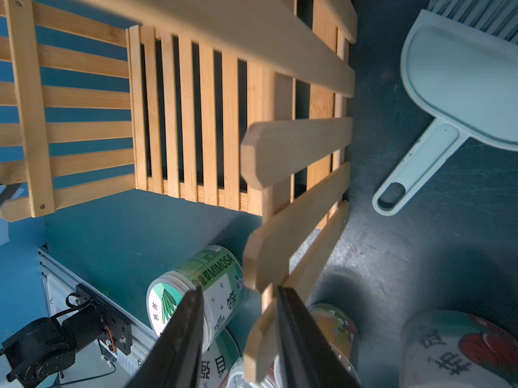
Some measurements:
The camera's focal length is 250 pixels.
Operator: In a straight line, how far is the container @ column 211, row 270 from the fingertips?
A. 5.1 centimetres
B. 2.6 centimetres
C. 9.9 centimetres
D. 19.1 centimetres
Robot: D.
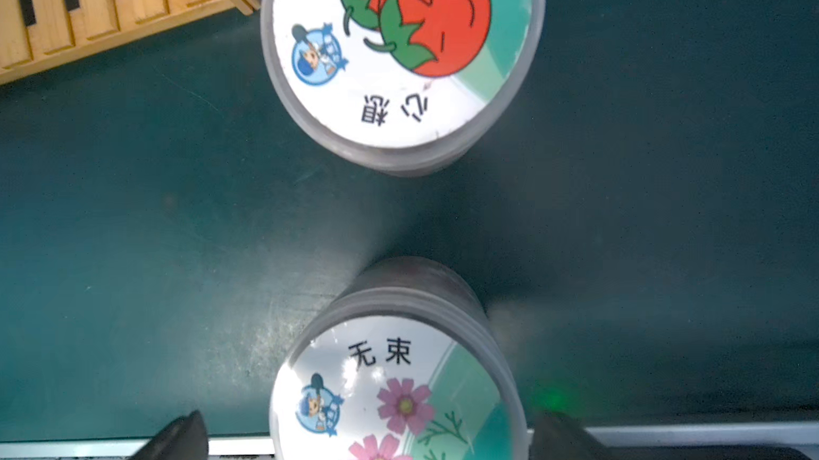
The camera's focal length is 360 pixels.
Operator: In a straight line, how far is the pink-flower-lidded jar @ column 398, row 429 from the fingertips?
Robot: 2.2 centimetres
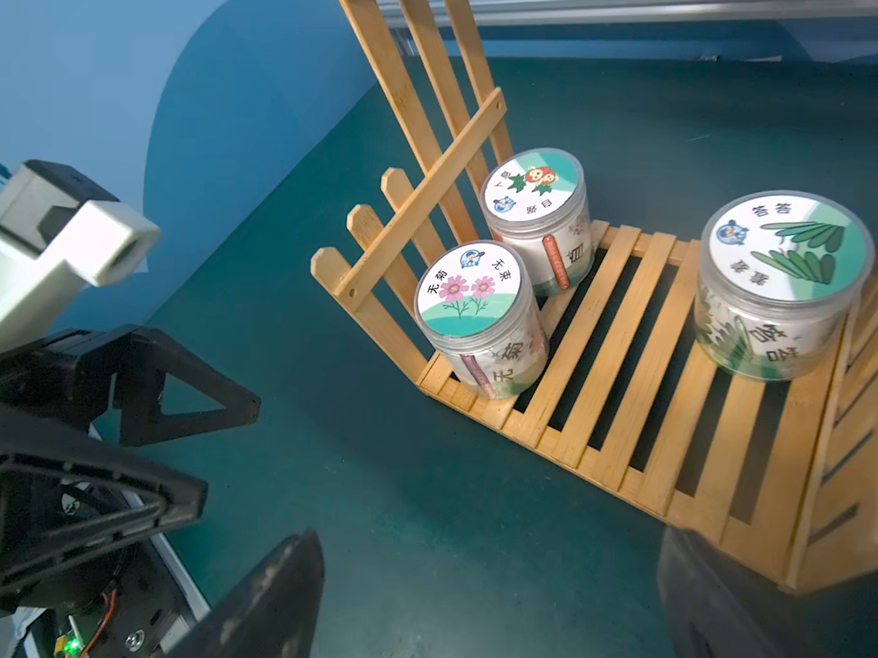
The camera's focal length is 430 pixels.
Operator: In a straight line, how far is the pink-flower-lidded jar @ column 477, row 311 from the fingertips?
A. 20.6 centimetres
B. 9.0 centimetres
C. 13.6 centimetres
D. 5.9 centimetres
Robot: A.
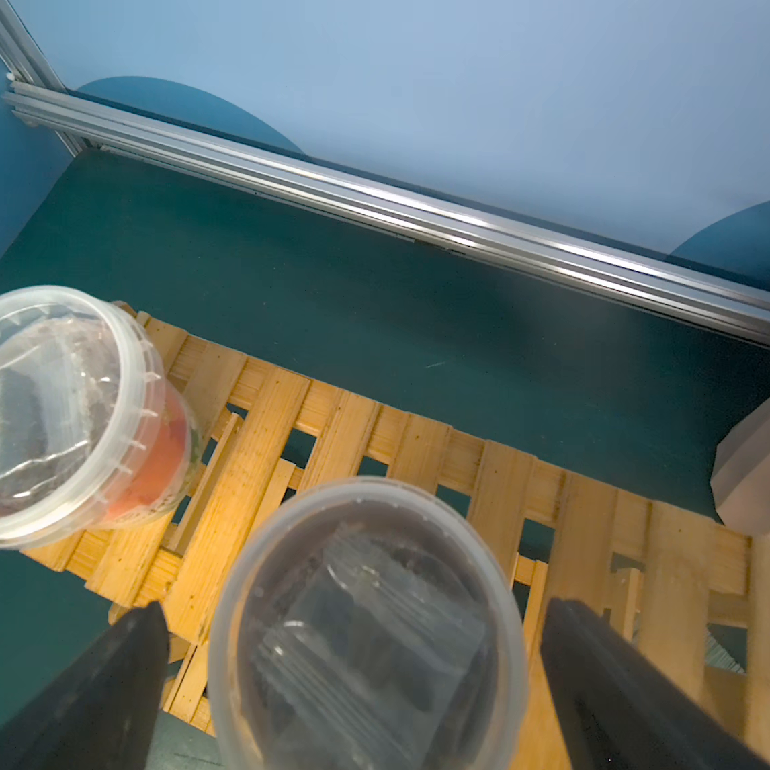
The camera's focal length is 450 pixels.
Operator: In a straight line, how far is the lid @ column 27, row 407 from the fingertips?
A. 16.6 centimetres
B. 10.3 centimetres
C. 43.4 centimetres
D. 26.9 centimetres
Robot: B.
